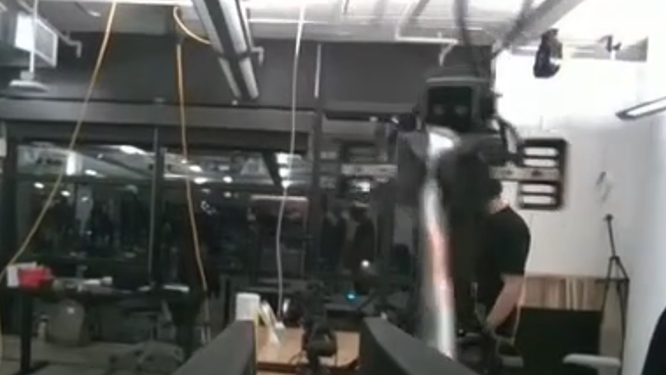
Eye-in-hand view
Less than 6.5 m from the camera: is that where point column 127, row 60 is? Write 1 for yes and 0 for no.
1
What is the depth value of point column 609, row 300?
5.02 m
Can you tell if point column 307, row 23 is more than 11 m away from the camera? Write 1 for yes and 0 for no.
0
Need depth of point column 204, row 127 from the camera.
5.17 m
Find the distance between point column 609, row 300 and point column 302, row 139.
2.97 m
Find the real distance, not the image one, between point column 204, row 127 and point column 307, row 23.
1.28 m
